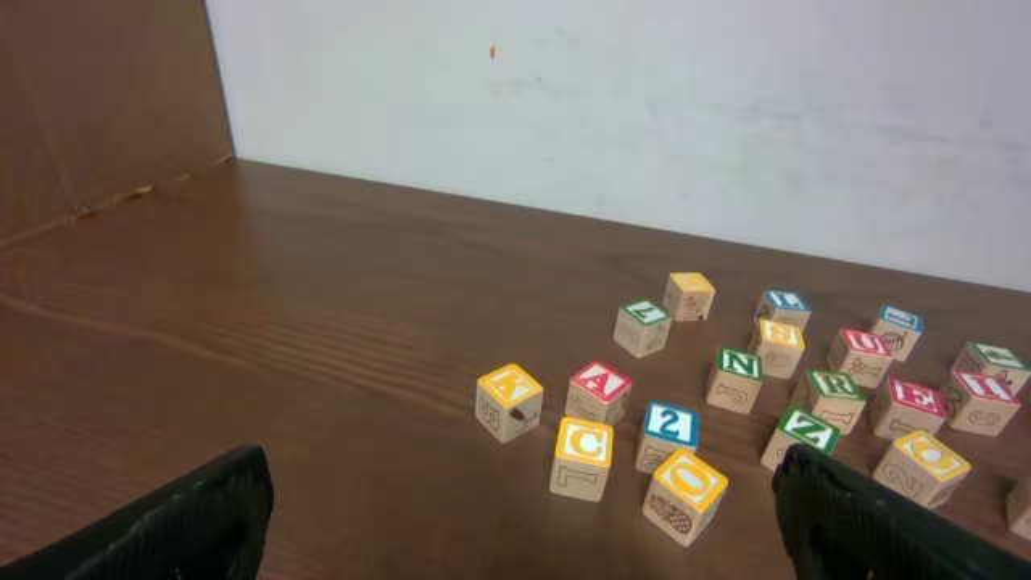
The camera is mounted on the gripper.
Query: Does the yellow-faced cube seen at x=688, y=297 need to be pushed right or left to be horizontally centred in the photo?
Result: left
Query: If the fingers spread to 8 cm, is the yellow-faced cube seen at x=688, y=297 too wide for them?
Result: No
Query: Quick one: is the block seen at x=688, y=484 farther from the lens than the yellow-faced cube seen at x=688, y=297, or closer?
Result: closer
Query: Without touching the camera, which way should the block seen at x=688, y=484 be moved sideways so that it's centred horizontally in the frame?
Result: left
